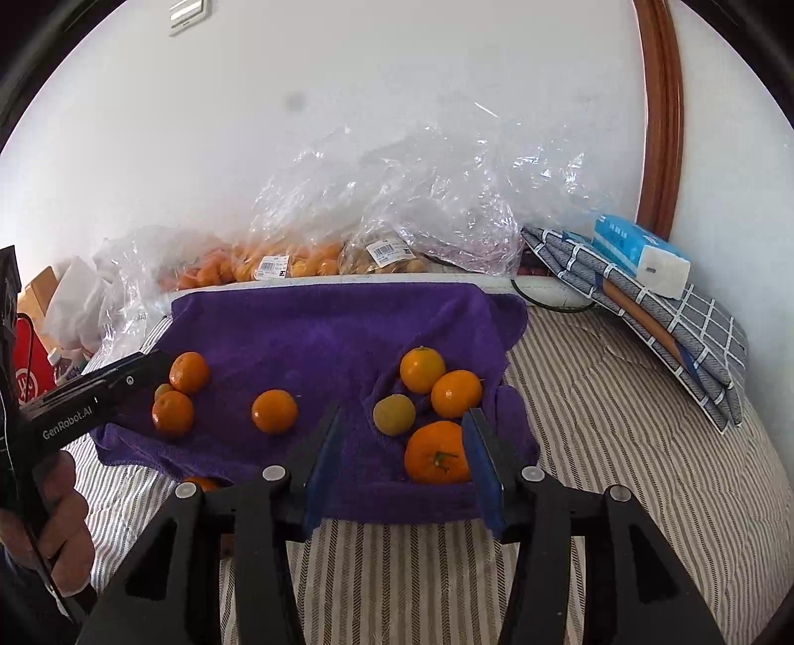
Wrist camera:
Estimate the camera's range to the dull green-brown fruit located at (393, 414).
Approximately 0.188 m.
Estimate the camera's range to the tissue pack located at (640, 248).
Approximately 0.259 m.
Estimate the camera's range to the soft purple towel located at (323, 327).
Approximately 0.292 m.
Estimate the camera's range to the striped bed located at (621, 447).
Approximately 0.176 m.
